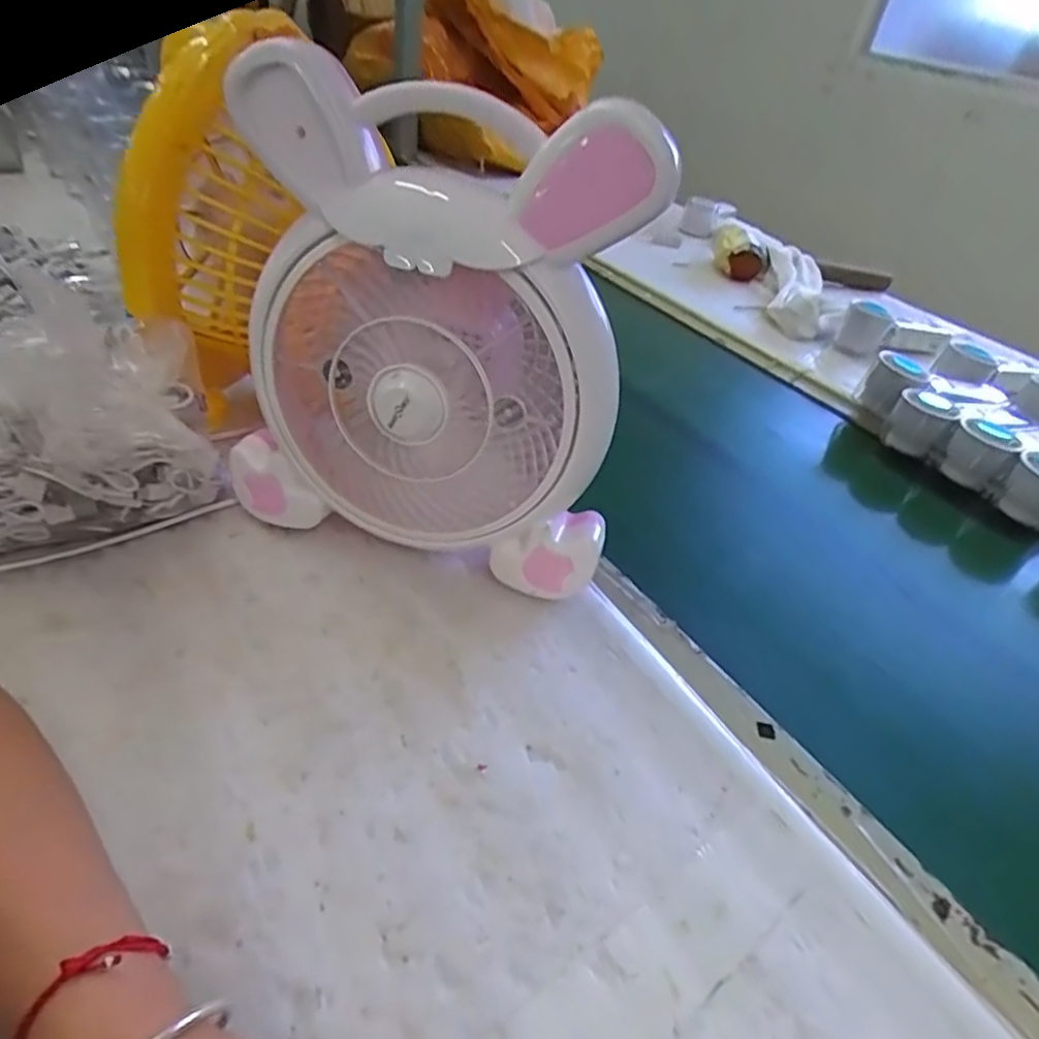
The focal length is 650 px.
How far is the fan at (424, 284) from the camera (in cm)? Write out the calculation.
Opposite edges: (256, 43), (581, 588)
Actual span ≈ 38.7 cm
Apparent span = √((581 − 256)² + (588 − 43)²) = 635 px
Distance from the camera = focal length × actual span ÷ apparent span = 650 × 38.7 ÷ 635 = 39.6 cm
